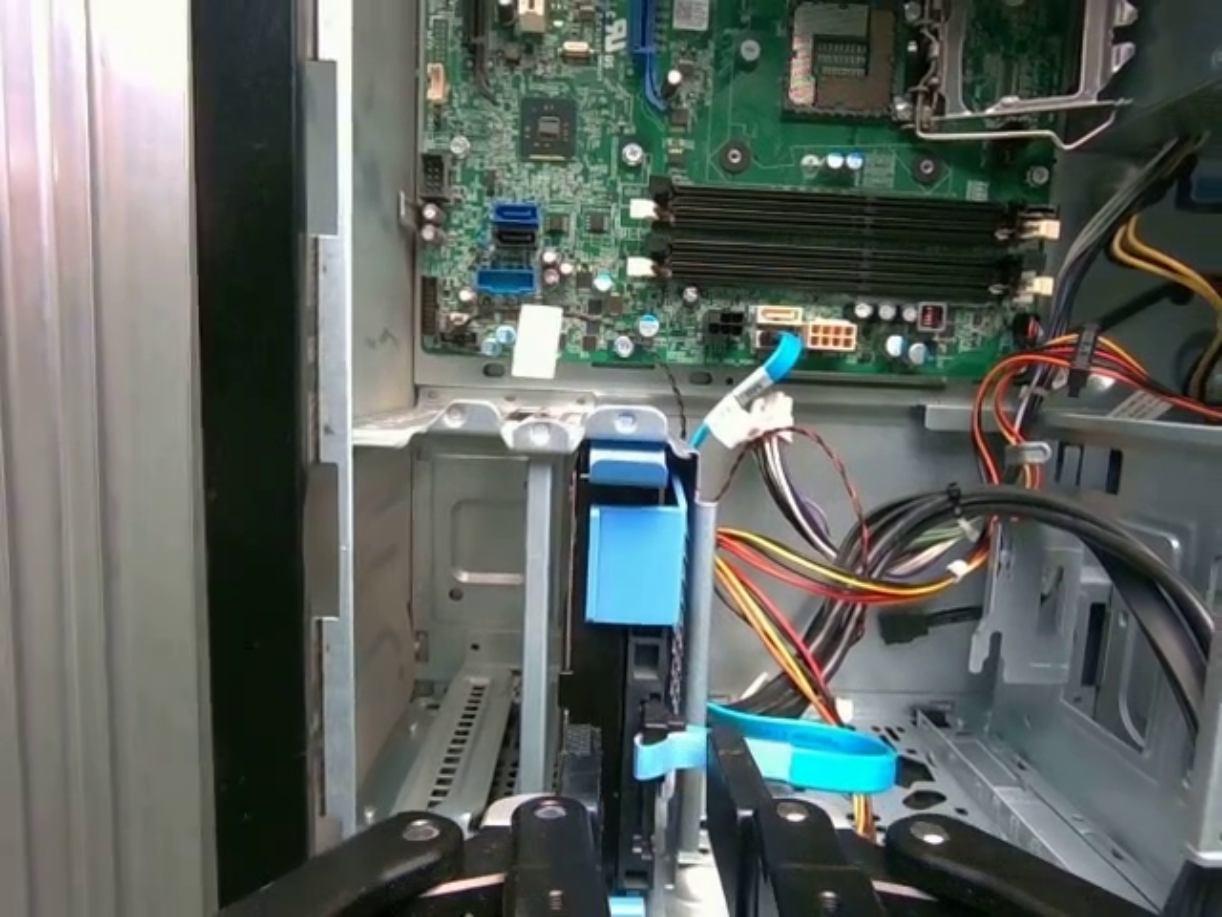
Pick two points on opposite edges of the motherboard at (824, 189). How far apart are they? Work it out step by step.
Real size ≈ 24.2 cm
Endpoints: (419, 189), (1047, 189)
Size in pixels = 1047 − 419 = 628 px
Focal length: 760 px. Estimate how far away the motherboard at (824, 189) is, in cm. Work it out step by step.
Depth = focal length × real size ÷ size in pixels = 760 × 24.2 ÷ 628 = 29.3 cm
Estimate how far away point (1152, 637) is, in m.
0.213
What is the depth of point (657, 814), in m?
0.171
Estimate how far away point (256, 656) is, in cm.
14.8
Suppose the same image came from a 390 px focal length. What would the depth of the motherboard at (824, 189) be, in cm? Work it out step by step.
Depth = focal length × real size ÷ size in pixels = 390 × 24.2 ÷ 628 = 15.0 cm
